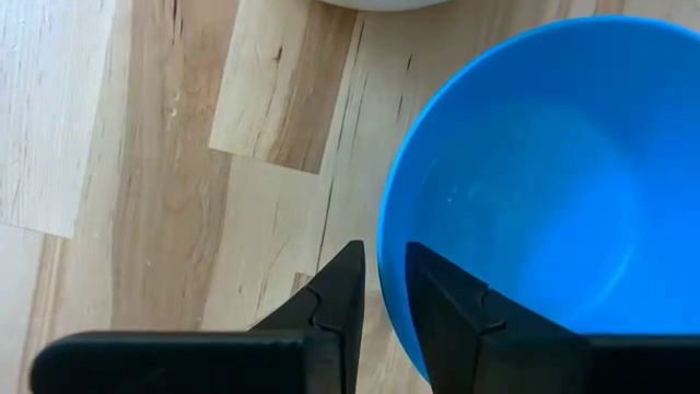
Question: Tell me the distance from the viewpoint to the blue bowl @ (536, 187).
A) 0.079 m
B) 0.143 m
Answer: B

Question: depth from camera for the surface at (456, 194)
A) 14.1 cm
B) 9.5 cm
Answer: A

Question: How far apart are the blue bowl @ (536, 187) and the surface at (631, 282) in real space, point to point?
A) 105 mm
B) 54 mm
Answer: B

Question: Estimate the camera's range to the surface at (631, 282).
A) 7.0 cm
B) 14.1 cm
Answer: B

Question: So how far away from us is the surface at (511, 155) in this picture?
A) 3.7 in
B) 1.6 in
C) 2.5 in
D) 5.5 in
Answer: D

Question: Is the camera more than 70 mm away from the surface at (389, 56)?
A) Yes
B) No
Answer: A

